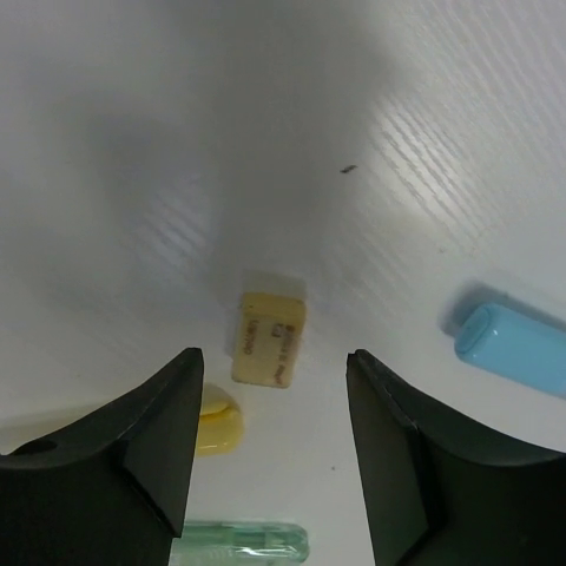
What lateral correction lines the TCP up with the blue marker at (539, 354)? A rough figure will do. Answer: right 9 cm
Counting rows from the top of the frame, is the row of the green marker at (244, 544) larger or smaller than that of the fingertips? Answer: larger
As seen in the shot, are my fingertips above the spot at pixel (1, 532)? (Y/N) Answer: Y
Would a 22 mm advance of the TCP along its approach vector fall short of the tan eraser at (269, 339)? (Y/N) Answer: N
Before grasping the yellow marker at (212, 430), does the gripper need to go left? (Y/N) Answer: Y
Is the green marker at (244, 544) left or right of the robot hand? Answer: left
